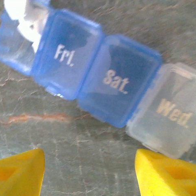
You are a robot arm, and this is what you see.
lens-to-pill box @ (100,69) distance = 7.6 centimetres.
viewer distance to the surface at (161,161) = 7.6 centimetres.
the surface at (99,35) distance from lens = 7.3 centimetres.
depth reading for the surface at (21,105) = 11.9 centimetres.
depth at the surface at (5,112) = 12.5 centimetres.
